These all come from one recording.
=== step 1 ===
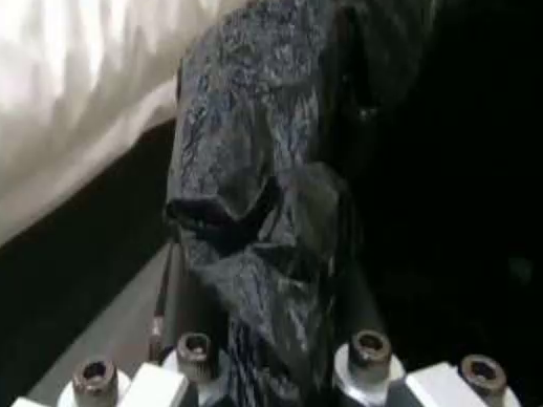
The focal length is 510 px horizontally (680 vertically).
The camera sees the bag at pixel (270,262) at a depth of 10.0 cm.
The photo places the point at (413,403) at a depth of 8.2 cm.
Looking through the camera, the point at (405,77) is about 13.4 cm away.
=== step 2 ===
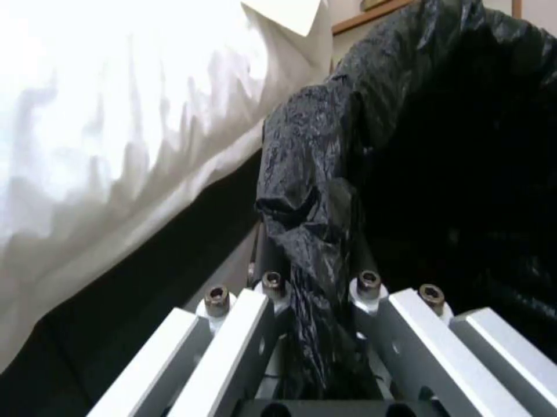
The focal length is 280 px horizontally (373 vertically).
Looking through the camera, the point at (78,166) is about 25.6 cm away.
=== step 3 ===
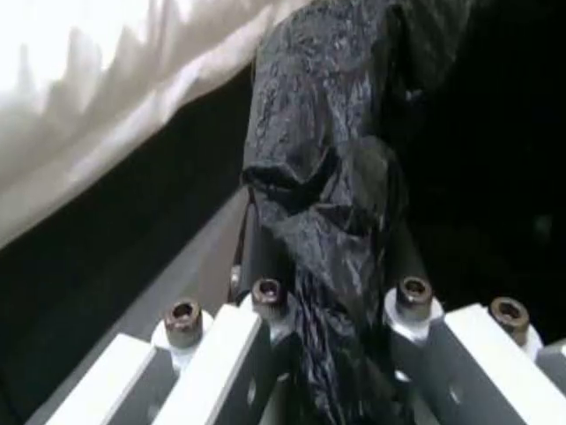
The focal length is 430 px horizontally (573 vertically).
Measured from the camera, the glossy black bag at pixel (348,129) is 10.9 cm away.
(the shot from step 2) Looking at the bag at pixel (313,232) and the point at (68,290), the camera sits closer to the bag at pixel (313,232).
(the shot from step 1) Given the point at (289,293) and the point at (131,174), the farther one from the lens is the point at (131,174).
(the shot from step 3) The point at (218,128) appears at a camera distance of 52.6 cm.
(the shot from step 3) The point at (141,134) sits 37.4 cm from the camera.
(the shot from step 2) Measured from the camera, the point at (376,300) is 9.2 cm away.
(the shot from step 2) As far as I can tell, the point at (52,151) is 24.2 cm from the camera.
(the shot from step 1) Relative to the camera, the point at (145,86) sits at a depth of 50.2 cm.
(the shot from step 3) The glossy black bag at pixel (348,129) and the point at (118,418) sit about 7.1 cm from each other.
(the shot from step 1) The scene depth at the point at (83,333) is 49.4 cm.
